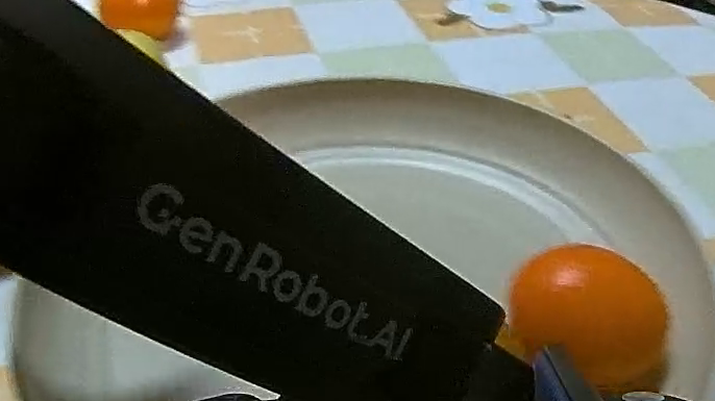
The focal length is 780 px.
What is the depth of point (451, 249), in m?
0.243
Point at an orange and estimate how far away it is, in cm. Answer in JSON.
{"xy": [588, 302], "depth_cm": 18.2}
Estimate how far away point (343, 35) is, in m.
0.371
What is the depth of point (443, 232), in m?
0.249
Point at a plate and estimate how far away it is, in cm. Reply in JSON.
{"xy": [484, 180], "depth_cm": 26.7}
